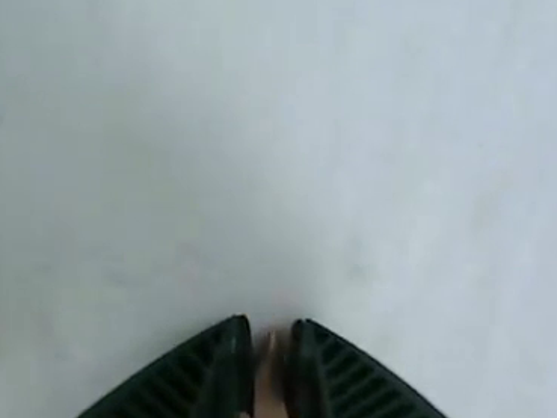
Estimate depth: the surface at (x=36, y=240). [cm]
About 11.4 centimetres.
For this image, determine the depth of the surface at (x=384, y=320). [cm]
Its depth is about 11.6 centimetres.
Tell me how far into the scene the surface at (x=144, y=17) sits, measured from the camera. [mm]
105 millimetres or so.
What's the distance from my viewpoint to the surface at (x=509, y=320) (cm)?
About 11.6 centimetres.
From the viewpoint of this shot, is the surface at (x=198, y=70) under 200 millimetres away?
Yes
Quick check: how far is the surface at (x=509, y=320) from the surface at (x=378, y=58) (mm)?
approx 50 millimetres
